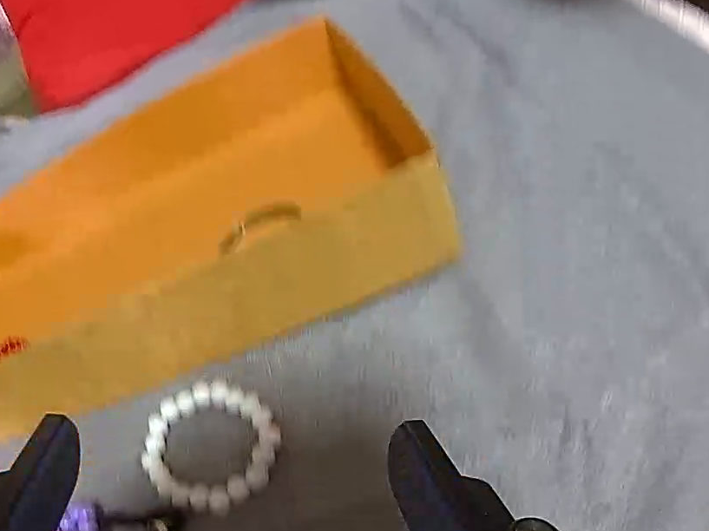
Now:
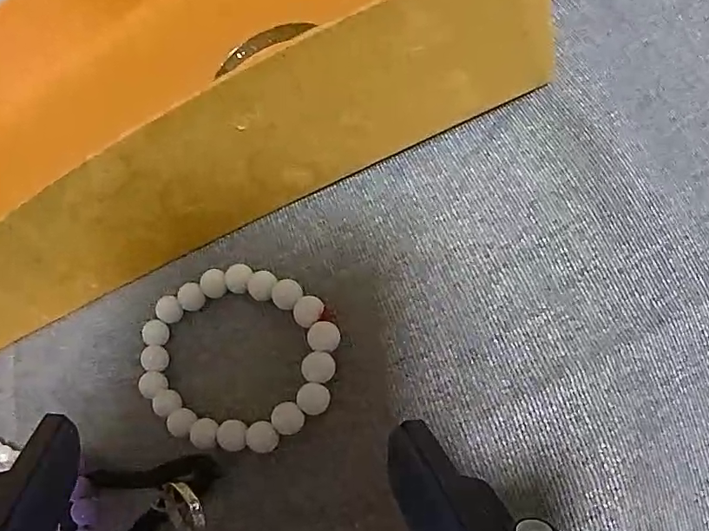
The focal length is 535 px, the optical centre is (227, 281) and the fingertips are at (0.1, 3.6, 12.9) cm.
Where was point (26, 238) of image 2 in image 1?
[73, 350]
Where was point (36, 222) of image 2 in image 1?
[81, 341]
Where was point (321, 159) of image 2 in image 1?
[287, 310]
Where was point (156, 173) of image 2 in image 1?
[169, 317]
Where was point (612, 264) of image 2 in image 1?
[482, 394]
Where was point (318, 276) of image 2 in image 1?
[272, 395]
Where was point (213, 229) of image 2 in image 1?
[206, 356]
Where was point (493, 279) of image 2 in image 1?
[393, 404]
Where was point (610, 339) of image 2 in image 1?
[473, 451]
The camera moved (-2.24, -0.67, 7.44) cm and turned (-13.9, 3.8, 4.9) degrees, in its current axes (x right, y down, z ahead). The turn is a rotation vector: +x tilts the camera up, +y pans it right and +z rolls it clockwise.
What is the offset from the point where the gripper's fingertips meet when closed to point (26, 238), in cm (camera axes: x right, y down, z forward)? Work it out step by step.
In image 1: (73, 350)
Lens distortion: too large to triangulate
Depth: about 17.0 cm
Right of the camera: about -6.7 cm
Down from the camera: about -1.4 cm
Offset = (right, down, depth) - fingertips = (-6.7, -1.4, 17.0) - (0.1, 3.6, 12.9) = (-6.8, -5.0, 4.1) cm
Is that point where the fingertips would close? no
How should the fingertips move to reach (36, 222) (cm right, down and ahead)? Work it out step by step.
In image 1: (81, 341)
Lens distortion: small
Corrected for the turn = (81, 341) rotated by (13.9, -3.8, -4.9) degrees = (42, 225)
Shift in x = 42 - 36 = 6 px, too small to triangulate
Depth: about 16.3 cm
Right of the camera: about -6.1 cm
Down from the camera: about -1.9 cm
Offset = (right, down, depth) - fingertips = (-6.1, -1.9, 16.3) - (0.1, 3.6, 12.9) = (-6.2, -5.5, 3.4) cm
Is that point where the fingertips would close? no
